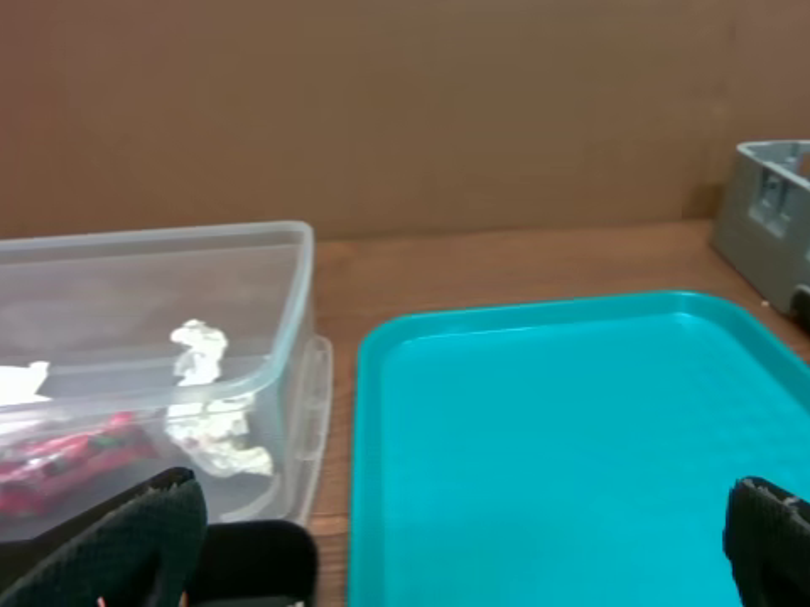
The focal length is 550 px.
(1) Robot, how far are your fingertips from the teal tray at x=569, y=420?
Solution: 26.7 cm.
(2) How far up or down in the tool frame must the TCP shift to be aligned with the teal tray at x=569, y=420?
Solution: Down 14.8 cm.
